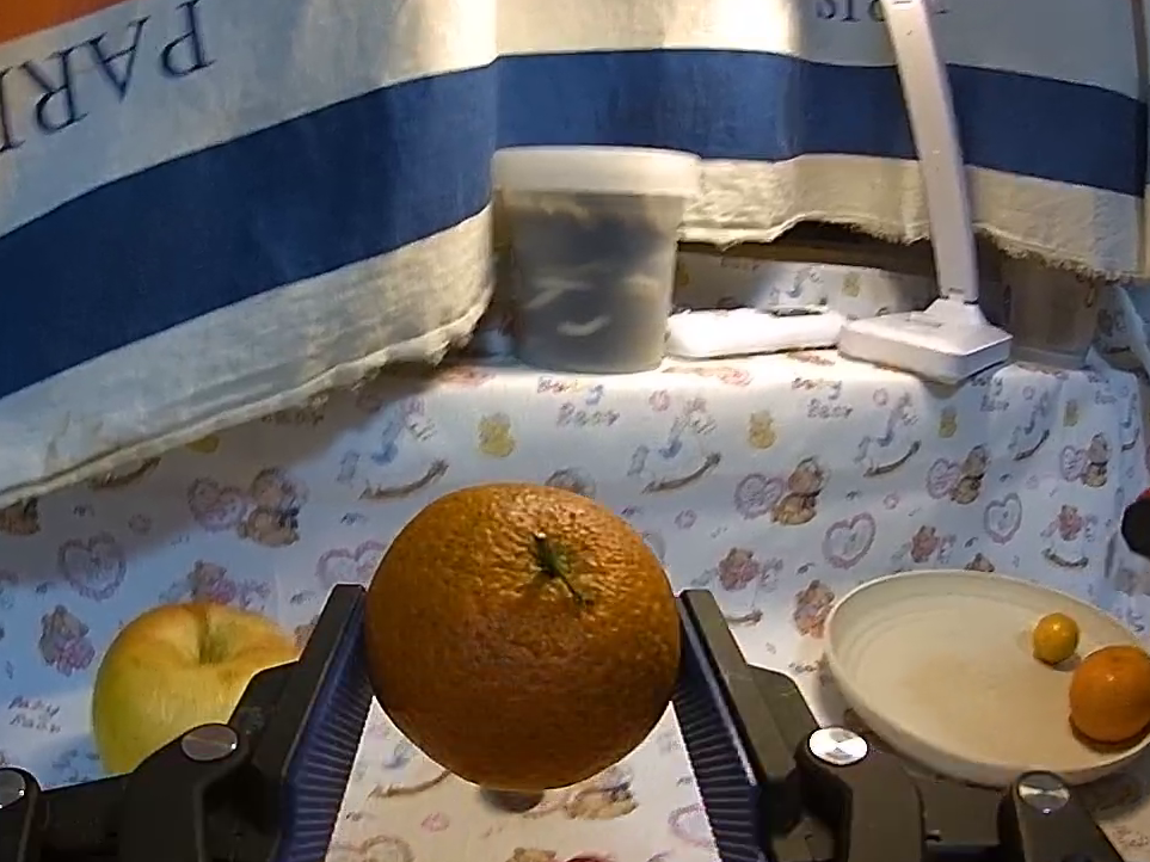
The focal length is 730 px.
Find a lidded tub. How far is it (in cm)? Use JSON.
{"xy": [594, 257], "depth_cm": 33.2}
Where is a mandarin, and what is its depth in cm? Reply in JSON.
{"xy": [1113, 693], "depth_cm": 22.6}
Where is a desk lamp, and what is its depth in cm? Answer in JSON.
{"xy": [926, 119], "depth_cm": 35.1}
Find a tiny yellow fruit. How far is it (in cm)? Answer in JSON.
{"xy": [1053, 639], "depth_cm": 30.2}
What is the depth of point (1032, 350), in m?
0.42
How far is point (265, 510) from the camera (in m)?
0.32
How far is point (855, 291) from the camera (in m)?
0.47
